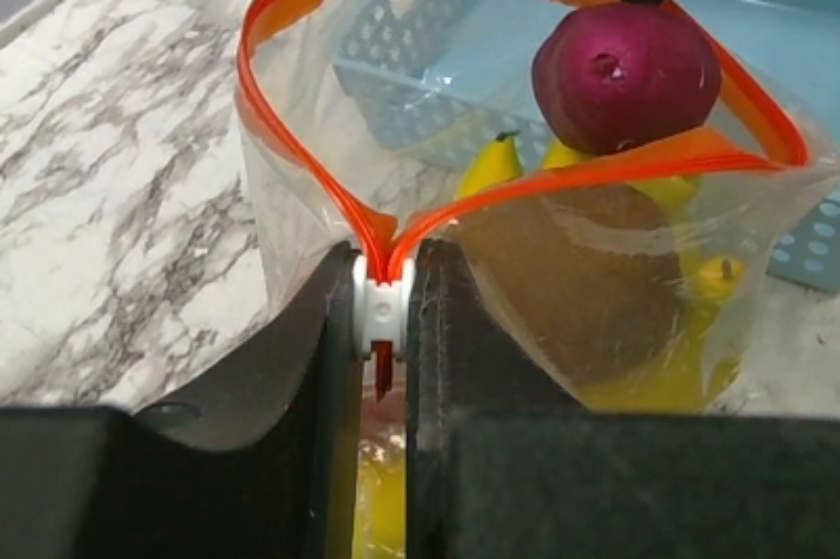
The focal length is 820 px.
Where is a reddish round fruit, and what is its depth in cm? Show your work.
Location: (627, 76)
Edge pixels: (536, 100), (708, 46)
Span in the image = √((708 - 536)² + (100 - 46)²) = 180 px
Real span ≈ 4.5 cm
Depth = focal length × real span / span in the image = 820 × 4.5 / 180 = 20.5 cm
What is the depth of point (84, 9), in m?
0.662
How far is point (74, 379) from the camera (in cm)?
43.8
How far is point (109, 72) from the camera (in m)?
0.602
